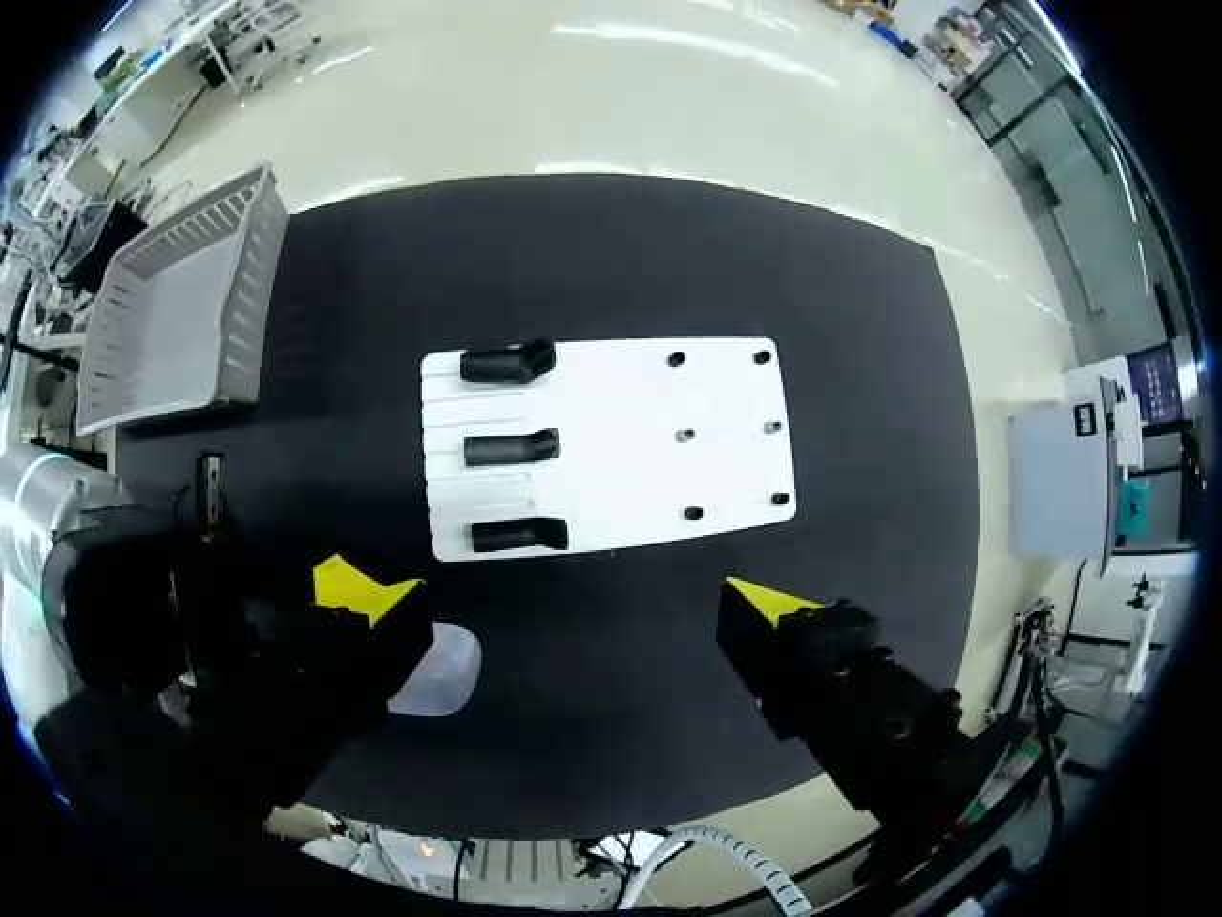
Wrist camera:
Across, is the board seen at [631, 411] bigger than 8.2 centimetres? Yes.
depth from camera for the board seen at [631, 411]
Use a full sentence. The camera sees the board seen at [631, 411] at a depth of 30.6 centimetres.
